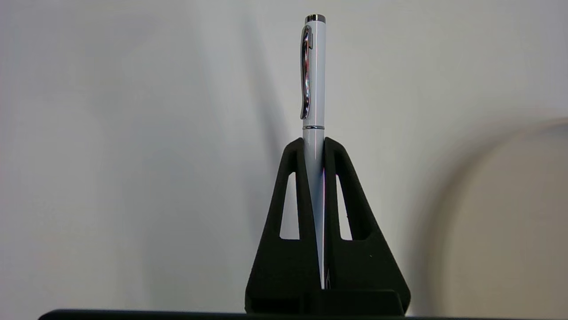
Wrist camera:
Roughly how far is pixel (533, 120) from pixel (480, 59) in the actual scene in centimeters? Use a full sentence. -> A string stretched from pixel (533, 120) to pixel (480, 59) would measure 6.7 centimetres.
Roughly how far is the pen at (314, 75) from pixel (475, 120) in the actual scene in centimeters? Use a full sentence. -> A string stretched from the pen at (314, 75) to pixel (475, 120) would measure 17.7 centimetres.
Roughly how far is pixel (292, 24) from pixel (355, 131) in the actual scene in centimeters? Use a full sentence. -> A string stretched from pixel (292, 24) to pixel (355, 131) would measure 10.0 centimetres.
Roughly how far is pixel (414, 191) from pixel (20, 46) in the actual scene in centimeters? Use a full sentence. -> A string stretched from pixel (414, 191) to pixel (20, 46) would measure 29.9 centimetres.
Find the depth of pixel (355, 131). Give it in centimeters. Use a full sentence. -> Measured from the camera, pixel (355, 131) is 22.1 centimetres away.
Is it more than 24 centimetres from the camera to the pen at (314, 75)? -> No.
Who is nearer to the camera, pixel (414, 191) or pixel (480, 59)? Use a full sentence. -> Between pixel (414, 191) and pixel (480, 59), the lens is nearest to pixel (414, 191).
